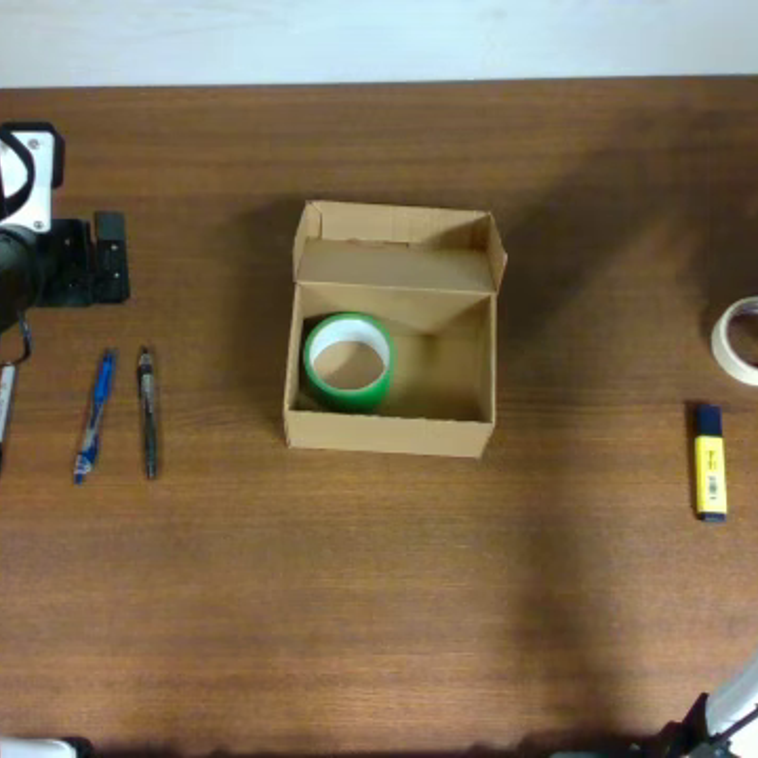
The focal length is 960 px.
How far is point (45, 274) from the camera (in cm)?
67.3
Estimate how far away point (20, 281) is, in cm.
62.8
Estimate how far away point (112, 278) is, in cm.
71.7
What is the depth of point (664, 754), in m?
0.71
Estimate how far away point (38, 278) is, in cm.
66.2
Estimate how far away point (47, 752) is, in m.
0.65
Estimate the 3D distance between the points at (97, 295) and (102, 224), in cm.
5.3
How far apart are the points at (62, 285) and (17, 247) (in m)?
0.06
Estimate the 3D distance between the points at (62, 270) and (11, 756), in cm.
32.8
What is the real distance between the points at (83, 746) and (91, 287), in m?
0.33
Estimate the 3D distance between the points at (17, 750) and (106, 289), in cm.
32.3
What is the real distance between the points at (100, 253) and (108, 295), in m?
0.03
